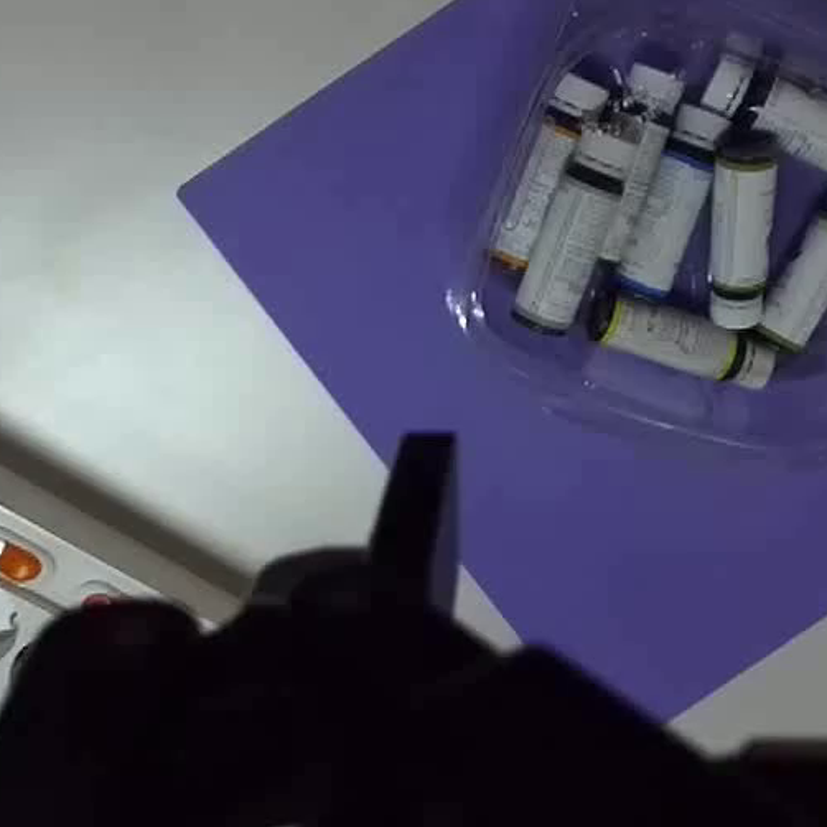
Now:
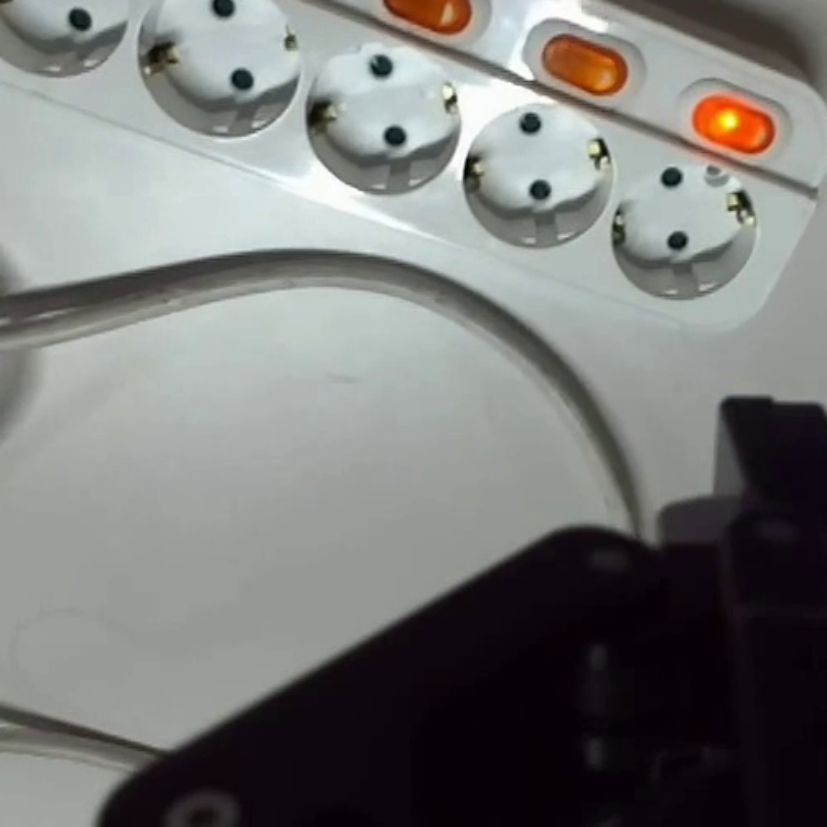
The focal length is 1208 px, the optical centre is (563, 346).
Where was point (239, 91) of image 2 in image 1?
hidden
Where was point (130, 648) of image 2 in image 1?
out of view
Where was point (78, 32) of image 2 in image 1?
out of view
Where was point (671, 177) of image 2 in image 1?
hidden
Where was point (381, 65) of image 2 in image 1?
hidden
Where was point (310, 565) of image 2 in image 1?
out of view
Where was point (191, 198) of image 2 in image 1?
hidden
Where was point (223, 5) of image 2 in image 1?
hidden
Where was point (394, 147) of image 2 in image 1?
hidden
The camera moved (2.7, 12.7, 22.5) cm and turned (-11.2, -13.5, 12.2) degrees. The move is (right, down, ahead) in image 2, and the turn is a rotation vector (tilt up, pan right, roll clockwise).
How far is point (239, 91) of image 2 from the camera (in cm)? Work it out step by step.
Same point in image 1: hidden, so can't triangulate
Depth by eye ~ 31.5 cm
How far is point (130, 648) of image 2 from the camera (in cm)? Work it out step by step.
Same point in image 1: out of view, so can't triangulate
Depth by eye ~ 42.2 cm
